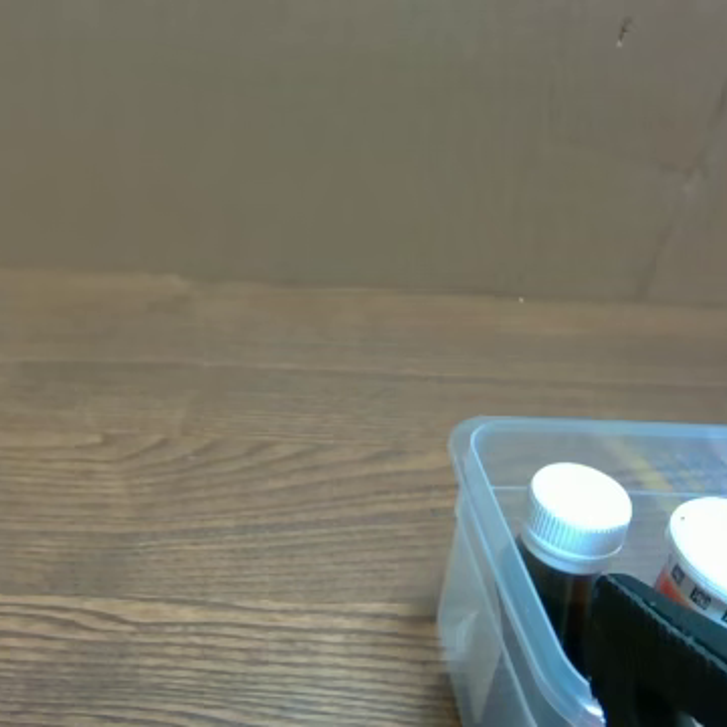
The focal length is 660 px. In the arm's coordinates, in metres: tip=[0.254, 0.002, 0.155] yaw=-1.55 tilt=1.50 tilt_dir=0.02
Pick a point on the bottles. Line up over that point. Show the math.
Bottles: at (572, 530)
Spot straight below the gripper: below the image
Error right in the image: about 0.093 m
Error up in the image: about 0.077 m
Image right, in the arm's axes = (cos(yaw), sin(yaw)) = (cos(-1.55), sin(-1.55)) = (0.021, -1.000)
Image up, in the arm's axes = (-sin(yaw), cos(yaw)) = (1.000, 0.021)
Move = error right * image right + error up * image up = 0.093 * (0.021, -1.000) + 0.077 * (1.000, 0.021) = (0.079, -0.091) m
Target = tip + move = (0.254, 0.002) + (0.079, -0.091) = (0.333, -0.089) m
Length of the move = sqrt(0.079^2 + (-0.091)^2) = 0.121 m
Lined up to begin with (within 0.02 m)? 0.121 >= 0.02, so no
